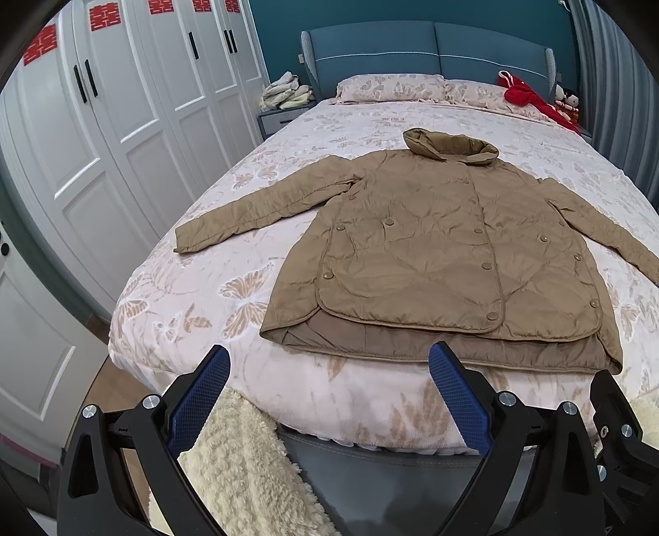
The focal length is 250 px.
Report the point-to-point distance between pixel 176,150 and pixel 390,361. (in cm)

roughly 141.8 centimeters

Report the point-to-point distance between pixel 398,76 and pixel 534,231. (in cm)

roughly 142.6 centimeters

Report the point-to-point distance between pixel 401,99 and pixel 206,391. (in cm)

roughly 160.1 centimeters

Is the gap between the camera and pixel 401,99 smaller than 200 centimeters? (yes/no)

yes

